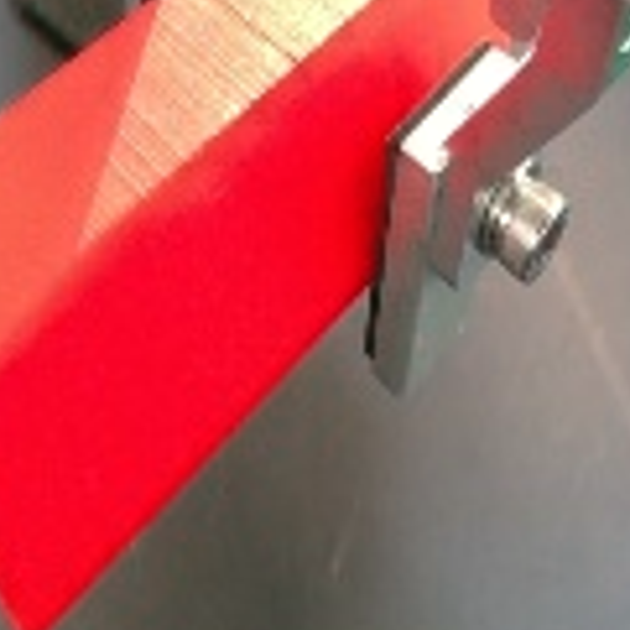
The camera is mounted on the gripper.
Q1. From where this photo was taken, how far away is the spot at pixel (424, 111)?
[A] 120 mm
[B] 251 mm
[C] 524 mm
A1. [A]

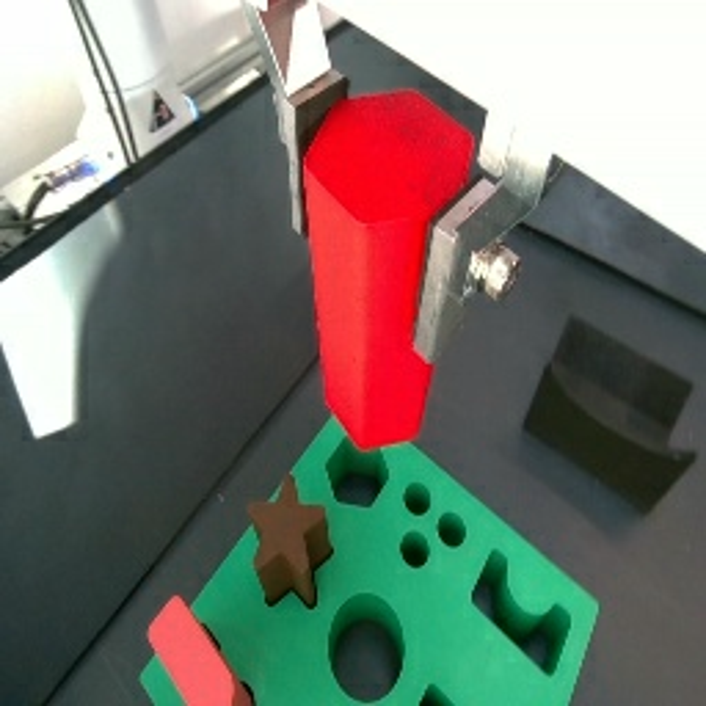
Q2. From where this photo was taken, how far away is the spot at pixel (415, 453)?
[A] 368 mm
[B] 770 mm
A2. [A]

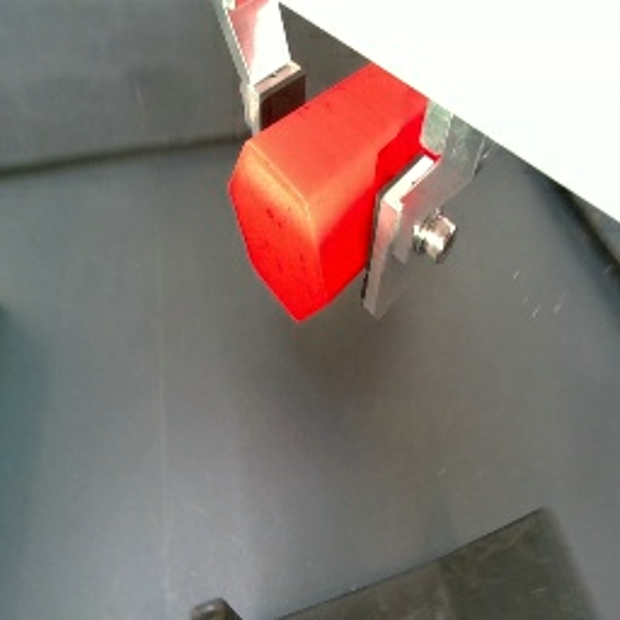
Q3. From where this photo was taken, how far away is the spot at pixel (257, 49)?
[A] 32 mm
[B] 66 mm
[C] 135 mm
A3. [C]

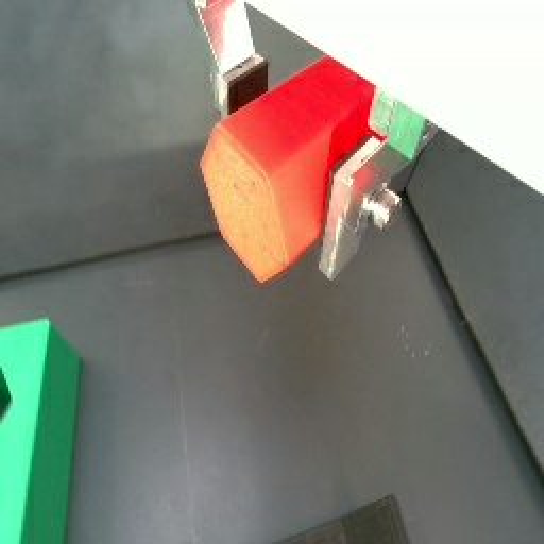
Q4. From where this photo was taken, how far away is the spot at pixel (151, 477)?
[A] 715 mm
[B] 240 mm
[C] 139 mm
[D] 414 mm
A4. [B]

